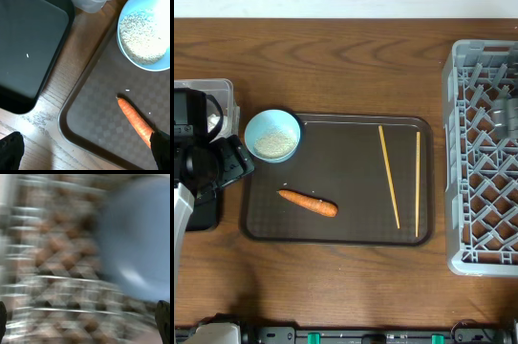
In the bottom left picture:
**Test item: indicate whether the large blue dish near (159, 235) is located left or right of the gripper.**
Right.

**What distance along the pointing axis separates the jaws from the large blue dish near (159, 235)? Round it.**
About 13 centimeters.

